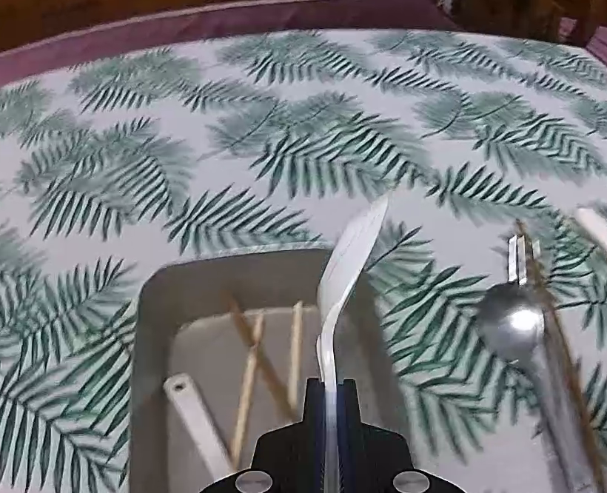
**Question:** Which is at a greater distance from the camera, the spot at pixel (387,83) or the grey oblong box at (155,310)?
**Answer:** The spot at pixel (387,83)

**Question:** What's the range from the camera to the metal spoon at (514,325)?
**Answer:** 0.249 metres

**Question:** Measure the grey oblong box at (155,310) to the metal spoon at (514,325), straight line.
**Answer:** 0.209 metres

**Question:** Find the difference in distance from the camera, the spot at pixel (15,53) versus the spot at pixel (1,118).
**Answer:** 0.510 metres

